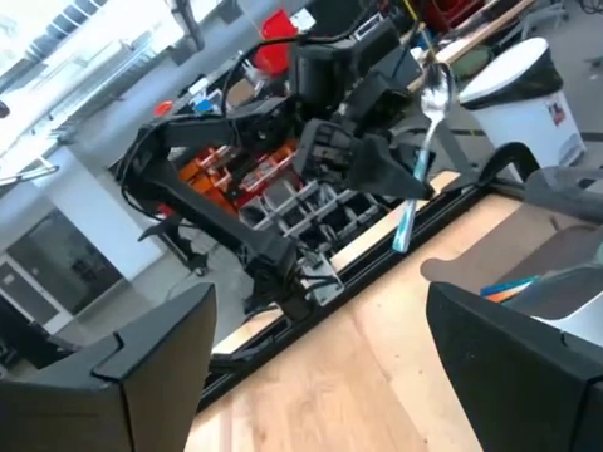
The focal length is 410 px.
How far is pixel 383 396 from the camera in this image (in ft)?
1.528

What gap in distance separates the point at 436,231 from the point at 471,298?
608 millimetres

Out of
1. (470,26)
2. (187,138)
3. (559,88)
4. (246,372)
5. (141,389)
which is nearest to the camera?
(141,389)

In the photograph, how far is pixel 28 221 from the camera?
4.574 metres

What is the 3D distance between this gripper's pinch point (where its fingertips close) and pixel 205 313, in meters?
0.032

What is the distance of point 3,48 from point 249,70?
256.8cm

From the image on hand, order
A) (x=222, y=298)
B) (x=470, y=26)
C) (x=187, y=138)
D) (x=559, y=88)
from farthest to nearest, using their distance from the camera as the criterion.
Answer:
(x=222, y=298)
(x=470, y=26)
(x=559, y=88)
(x=187, y=138)

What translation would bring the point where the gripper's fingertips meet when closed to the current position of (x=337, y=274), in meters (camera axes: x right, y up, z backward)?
(0.059, -0.068, -0.627)

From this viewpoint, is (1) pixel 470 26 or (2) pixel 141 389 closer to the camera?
(2) pixel 141 389

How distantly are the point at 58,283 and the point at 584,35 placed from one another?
5.796 metres

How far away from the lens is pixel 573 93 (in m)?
2.685

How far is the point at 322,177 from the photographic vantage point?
417 mm

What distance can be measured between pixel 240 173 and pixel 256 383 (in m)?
1.784

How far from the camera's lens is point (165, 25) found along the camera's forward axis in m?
4.156

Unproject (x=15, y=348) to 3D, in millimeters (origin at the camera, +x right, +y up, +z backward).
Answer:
(-435, -187, -590)

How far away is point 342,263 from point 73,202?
4748 millimetres

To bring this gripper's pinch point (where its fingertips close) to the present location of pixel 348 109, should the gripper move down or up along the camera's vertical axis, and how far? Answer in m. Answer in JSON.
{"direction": "up", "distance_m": 0.146}

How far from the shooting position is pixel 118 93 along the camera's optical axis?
14.489 ft

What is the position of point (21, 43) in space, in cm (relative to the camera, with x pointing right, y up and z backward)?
(-240.6, 157.4, -335.0)

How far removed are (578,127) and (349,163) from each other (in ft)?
8.185

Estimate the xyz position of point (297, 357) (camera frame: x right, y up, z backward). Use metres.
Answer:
(-0.008, -0.207, -0.640)

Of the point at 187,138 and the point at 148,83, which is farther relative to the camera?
the point at 148,83

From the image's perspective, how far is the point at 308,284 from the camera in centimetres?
73.5

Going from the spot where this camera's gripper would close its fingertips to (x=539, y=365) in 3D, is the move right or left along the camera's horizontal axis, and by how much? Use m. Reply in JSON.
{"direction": "right", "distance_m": 0.034}

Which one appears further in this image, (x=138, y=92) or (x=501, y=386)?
(x=138, y=92)

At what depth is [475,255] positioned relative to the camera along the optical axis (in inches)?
19.10

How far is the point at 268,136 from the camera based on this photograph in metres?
0.503
